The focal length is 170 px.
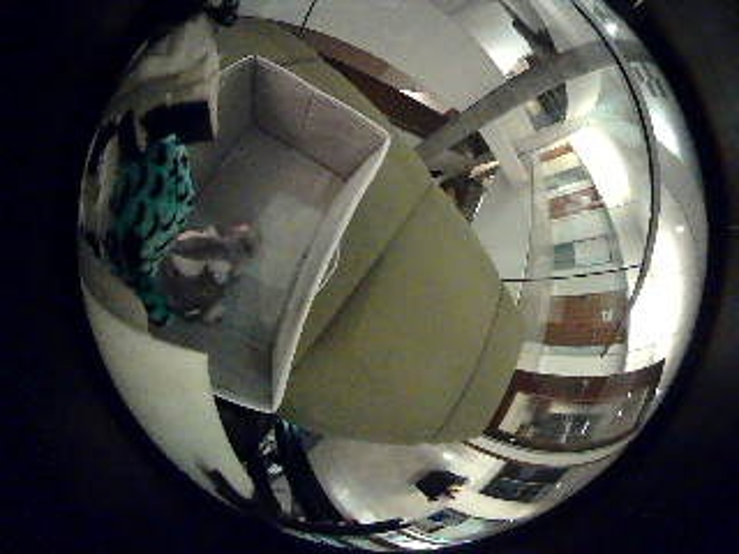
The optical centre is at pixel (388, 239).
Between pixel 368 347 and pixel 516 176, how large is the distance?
593.1 centimetres

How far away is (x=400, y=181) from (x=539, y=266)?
2991 mm

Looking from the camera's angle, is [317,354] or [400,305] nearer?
[317,354]

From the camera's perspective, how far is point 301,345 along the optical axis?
253mm

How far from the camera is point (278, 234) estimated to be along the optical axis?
9.93 inches

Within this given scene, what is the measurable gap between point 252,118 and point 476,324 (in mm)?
823

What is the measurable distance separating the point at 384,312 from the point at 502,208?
4.625 metres

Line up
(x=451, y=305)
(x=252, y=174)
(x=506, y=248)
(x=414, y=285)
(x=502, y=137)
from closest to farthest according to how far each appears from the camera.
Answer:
(x=252, y=174), (x=414, y=285), (x=451, y=305), (x=506, y=248), (x=502, y=137)

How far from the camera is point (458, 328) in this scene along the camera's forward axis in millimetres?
470

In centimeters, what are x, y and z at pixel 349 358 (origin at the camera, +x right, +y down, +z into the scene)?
(-8.2, 24.5, 29.1)

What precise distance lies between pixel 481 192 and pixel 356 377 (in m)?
5.947

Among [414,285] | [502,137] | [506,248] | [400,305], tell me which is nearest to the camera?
[400,305]

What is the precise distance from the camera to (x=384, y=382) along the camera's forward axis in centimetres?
31.6

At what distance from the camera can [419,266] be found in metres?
0.425

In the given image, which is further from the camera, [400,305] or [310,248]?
[400,305]

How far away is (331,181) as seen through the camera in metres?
0.312

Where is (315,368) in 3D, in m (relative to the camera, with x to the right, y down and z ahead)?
(-0.142, 0.249, 0.254)

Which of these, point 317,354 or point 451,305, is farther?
point 451,305

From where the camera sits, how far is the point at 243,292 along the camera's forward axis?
0.684 feet

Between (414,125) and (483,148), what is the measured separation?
2.576 metres

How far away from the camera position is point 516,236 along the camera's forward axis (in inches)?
116.35

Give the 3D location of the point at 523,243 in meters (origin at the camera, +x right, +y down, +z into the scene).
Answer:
(2.432, 0.157, 2.707)

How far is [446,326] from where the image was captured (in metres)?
0.444
